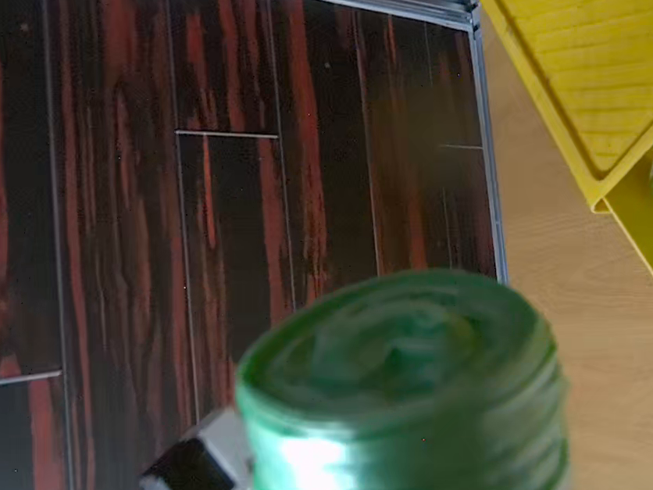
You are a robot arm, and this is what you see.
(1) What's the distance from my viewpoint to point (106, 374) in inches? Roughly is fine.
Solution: 23 inches from the camera.
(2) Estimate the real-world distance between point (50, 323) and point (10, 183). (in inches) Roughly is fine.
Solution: About 5 inches apart.
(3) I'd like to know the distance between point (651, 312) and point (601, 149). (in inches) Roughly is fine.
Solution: Approximately 12 inches.
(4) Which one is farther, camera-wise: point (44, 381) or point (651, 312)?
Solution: Point (44, 381) is the more distant one.
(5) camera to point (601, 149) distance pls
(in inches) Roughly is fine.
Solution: Its depth is about 9 inches.
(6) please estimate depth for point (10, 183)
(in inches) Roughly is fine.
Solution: 23 inches.
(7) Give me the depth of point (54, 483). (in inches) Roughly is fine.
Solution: Maybe 22 inches.
